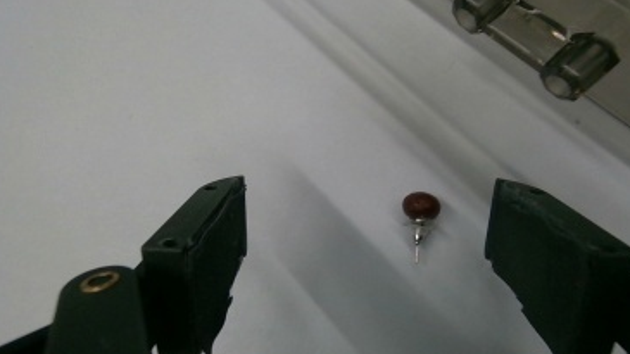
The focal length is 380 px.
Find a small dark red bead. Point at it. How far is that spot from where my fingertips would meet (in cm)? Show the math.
Where the fingertips would meet: pixel (358, 194), depth ~ 11.2 cm
Small dark red bead: pixel (422, 208), depth ~ 11.1 cm
Ahead = object depth - fingertip depth = 11.1 - 11.2 = -0.1 cm
Right of the fingertips ~ 1.9 cm
Down from the fingertips ~ 0.4 cm
Straight-line distance = sqrt(ahead**2 + right**2 + down**2) = sqrt((-0.1)**2 + 1.9**2 + 0.4**2) = 1.9 cm
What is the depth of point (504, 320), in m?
0.105
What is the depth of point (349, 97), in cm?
13.6
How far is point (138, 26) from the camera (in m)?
0.165
